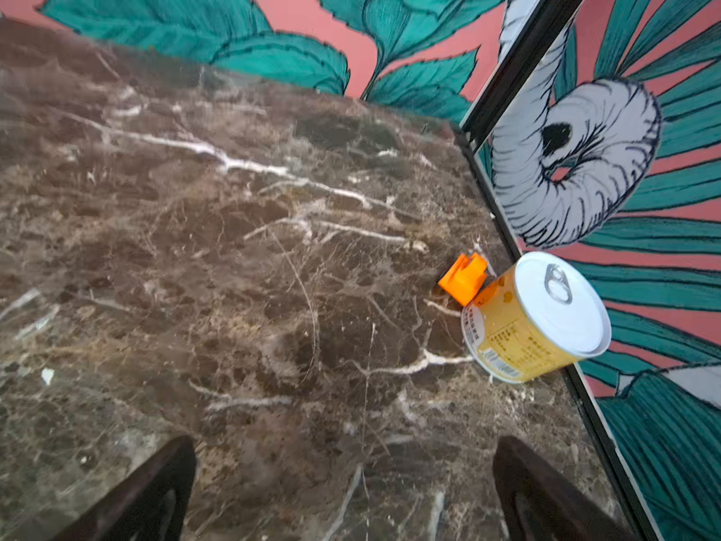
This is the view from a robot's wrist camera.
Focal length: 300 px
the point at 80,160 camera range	22.2 cm.
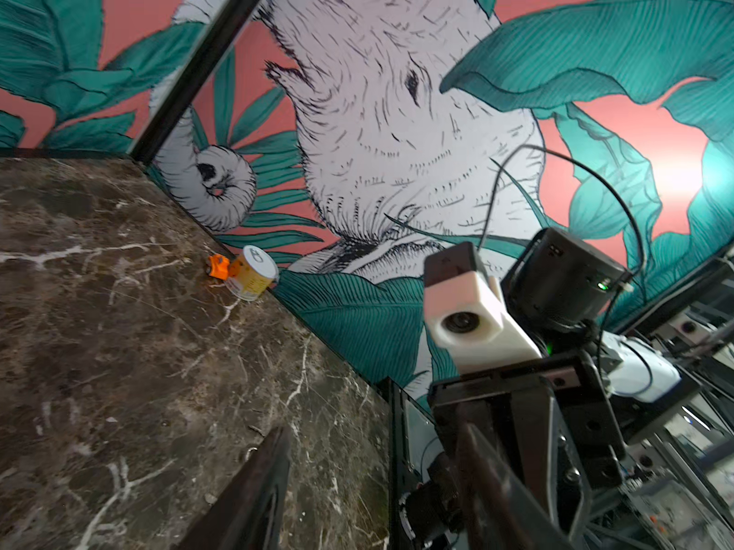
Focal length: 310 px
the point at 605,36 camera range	53.6 cm.
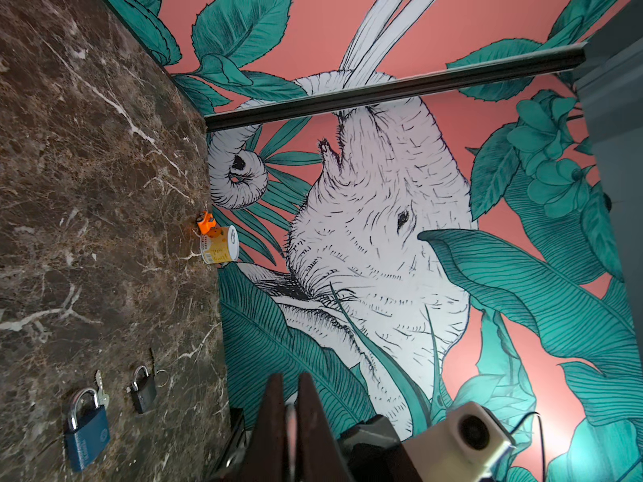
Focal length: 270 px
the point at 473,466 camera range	22.7 cm.
